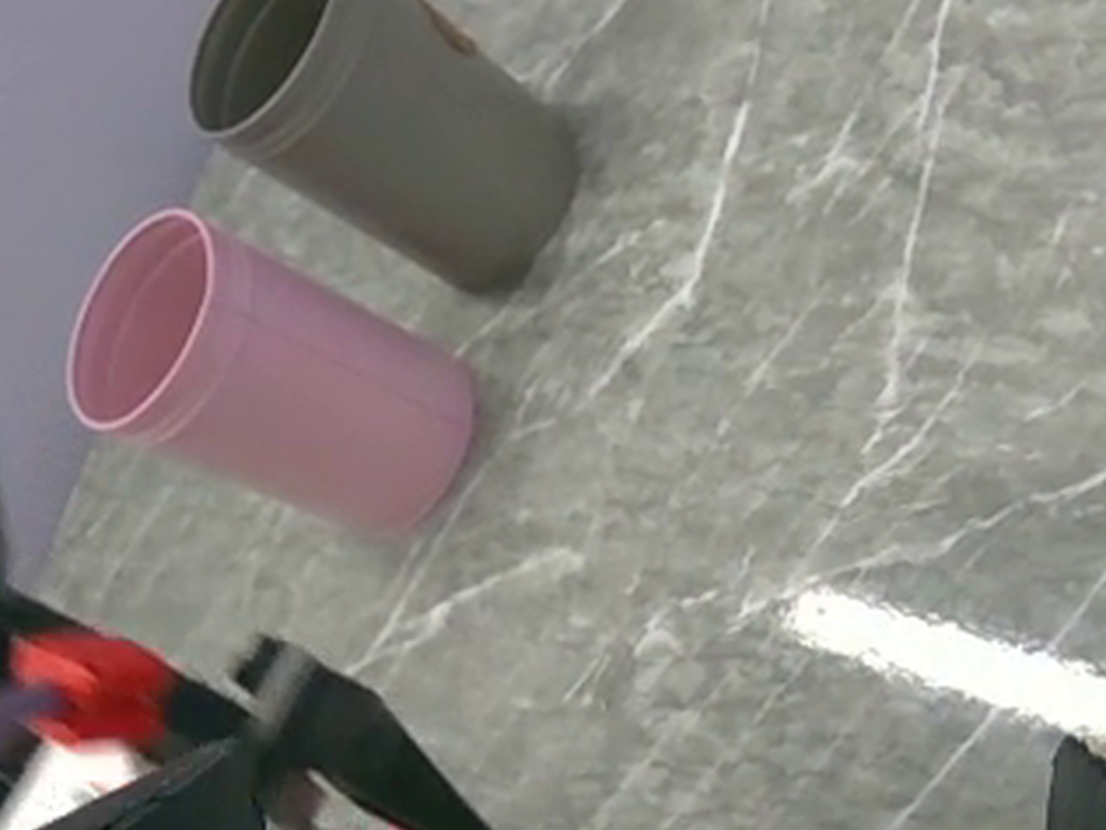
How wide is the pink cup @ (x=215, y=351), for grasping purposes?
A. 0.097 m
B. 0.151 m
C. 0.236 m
A

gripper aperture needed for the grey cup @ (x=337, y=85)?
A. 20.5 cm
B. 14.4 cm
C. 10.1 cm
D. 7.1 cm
C

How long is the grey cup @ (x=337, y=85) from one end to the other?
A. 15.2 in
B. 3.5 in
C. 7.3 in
C

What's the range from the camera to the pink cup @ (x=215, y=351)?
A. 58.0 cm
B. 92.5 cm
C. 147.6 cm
A

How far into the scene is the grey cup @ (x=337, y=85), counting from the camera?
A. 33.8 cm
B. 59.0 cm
B

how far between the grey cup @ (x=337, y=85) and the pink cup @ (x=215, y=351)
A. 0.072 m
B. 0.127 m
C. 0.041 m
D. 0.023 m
B

